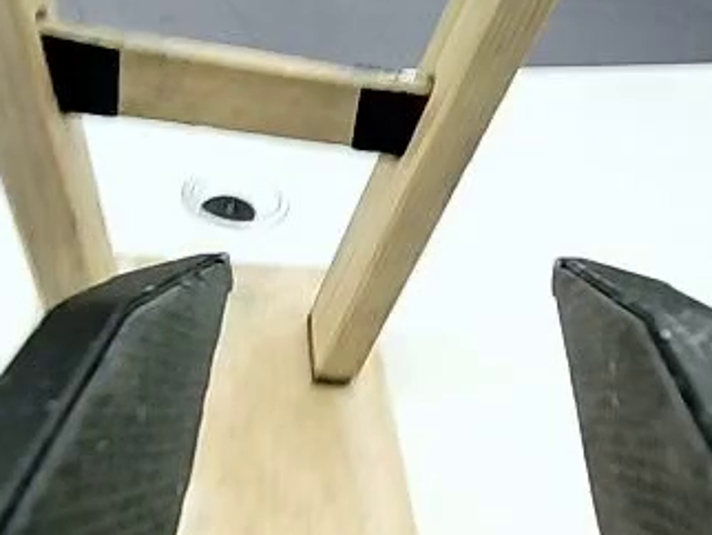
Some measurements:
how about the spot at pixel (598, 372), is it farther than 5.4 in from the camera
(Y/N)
N
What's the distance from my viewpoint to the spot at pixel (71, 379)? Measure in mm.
~65 mm
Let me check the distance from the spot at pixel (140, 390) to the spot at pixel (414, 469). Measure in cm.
~21.5 cm
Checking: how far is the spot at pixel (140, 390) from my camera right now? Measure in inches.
~2.9 in
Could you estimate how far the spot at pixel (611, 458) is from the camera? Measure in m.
~0.078 m
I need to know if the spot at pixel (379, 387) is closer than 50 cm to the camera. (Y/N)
Y
